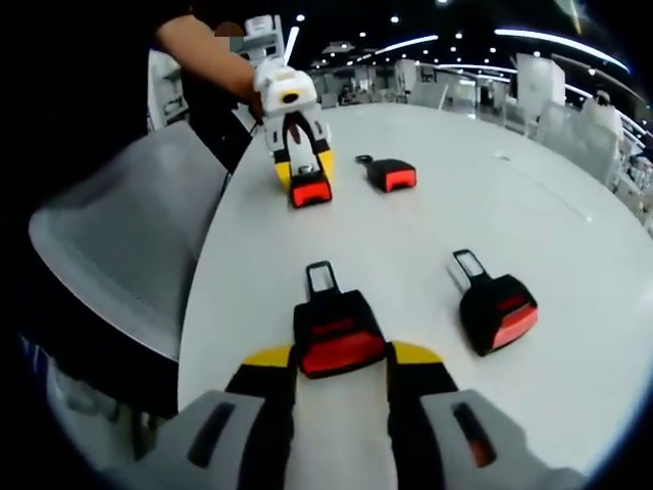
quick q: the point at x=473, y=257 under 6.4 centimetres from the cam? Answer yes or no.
No
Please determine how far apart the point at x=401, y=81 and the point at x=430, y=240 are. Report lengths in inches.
About 255.6 inches, straight-line.
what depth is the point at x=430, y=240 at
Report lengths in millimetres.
Close to 194 millimetres.
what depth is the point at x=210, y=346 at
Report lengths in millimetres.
Maybe 140 millimetres.
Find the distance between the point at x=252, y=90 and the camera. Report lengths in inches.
About 10.5 inches.
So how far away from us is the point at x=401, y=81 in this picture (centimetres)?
It's roughly 438.1 centimetres from the lens.
